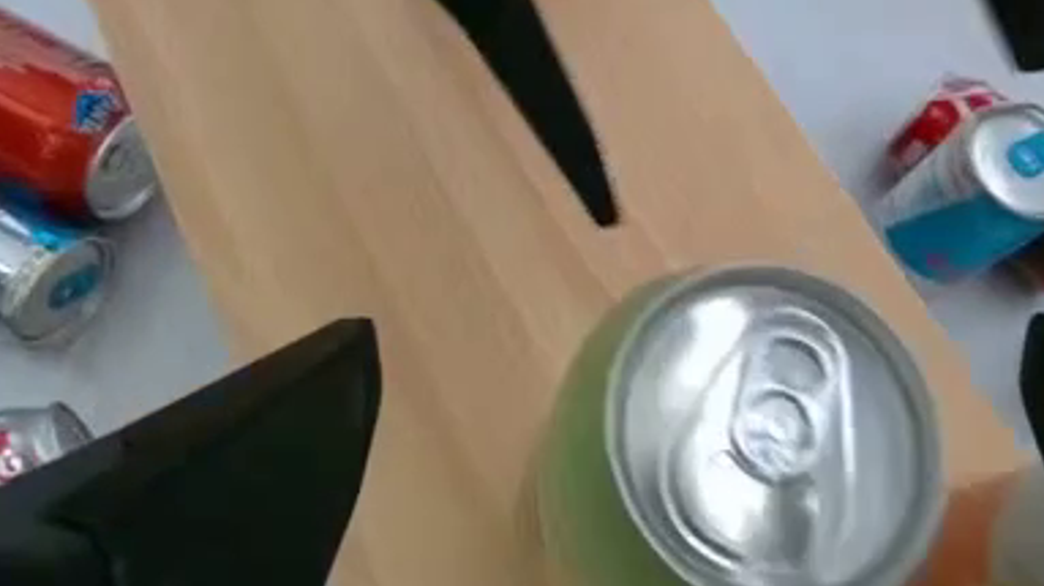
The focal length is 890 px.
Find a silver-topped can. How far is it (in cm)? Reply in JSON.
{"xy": [993, 189], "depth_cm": 33.3}
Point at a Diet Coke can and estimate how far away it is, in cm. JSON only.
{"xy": [1, 448], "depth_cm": 29.5}
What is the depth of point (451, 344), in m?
0.26
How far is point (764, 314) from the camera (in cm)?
13.2
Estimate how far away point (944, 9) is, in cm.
55.3
